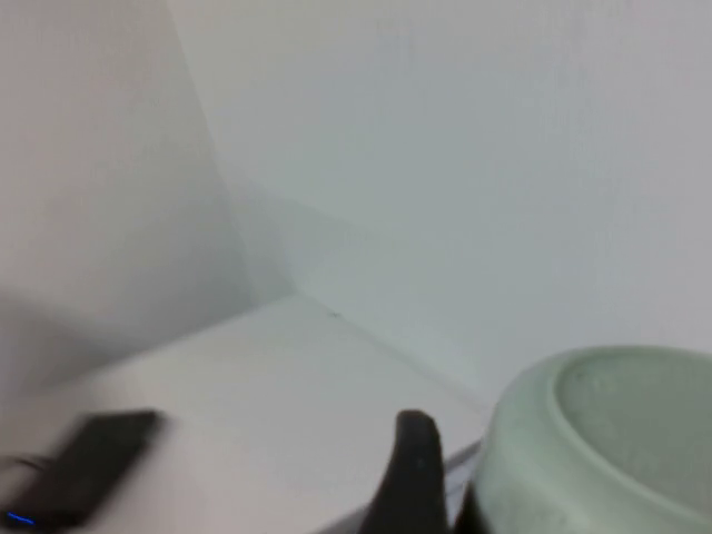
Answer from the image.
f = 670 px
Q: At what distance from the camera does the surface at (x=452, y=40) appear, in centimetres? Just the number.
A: 60.5
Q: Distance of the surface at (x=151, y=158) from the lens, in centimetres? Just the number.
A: 114.0
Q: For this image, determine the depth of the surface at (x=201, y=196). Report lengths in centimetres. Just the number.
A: 121.0
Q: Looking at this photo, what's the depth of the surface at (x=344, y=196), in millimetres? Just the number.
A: 910
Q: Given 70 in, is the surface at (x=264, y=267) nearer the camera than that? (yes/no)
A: Yes
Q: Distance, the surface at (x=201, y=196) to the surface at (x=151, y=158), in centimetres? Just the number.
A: 11.3
